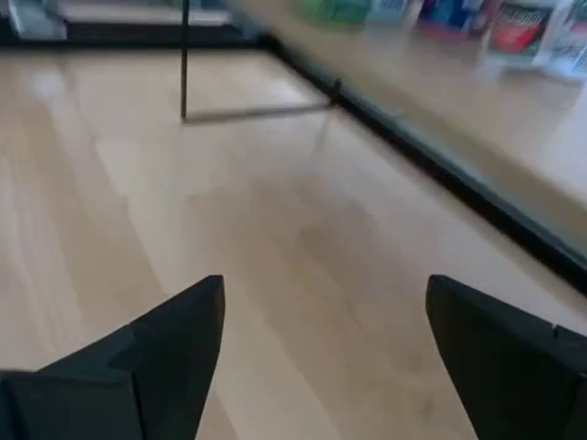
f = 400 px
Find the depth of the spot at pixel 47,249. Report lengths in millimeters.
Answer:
Maybe 247 millimeters.
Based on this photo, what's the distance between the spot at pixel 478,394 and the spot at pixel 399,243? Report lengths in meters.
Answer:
Approximately 0.251 meters.
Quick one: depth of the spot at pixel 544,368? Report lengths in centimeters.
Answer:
It's 6.4 centimeters away.
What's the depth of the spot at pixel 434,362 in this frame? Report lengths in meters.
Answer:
Estimated at 0.245 meters.
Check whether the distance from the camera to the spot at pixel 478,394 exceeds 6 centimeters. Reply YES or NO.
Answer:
YES
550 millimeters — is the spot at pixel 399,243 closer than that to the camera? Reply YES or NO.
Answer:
YES
